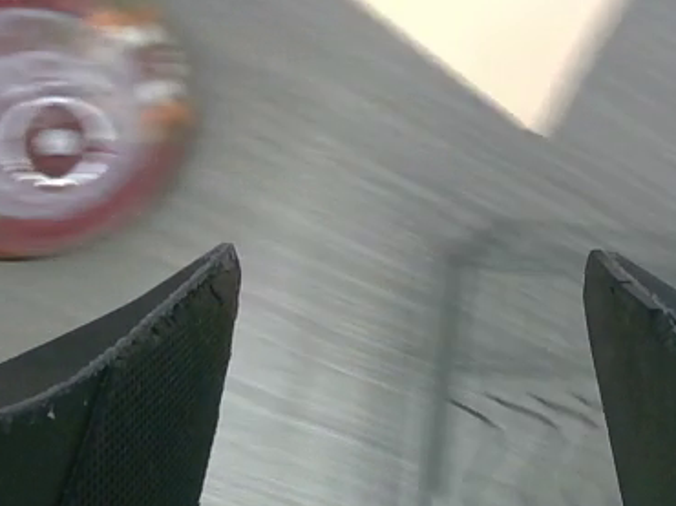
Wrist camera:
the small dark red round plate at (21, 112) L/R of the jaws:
left
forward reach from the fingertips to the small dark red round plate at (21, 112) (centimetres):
18.0
